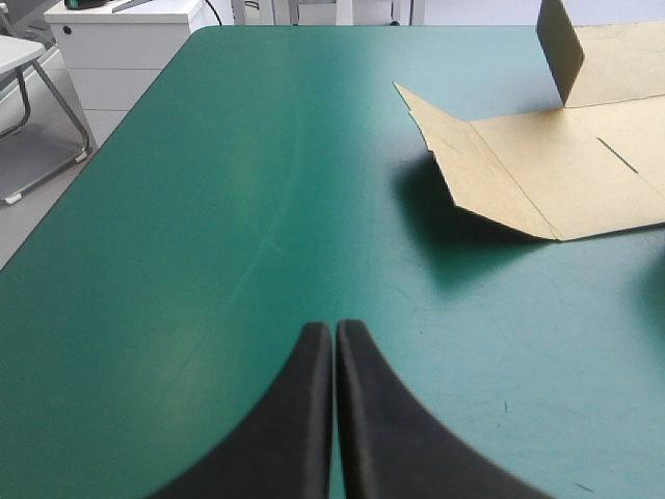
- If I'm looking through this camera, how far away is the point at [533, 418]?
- Somewhere near 0.273 m.
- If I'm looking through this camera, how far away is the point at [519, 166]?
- Somewhere near 0.443 m.
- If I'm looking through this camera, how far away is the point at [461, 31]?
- Somewhere near 0.676 m.
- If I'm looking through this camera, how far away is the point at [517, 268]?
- Somewhere near 0.354 m.
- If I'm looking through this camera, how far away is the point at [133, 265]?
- Somewhere near 0.371 m.
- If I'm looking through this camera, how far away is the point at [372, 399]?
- Somewhere near 0.083 m.
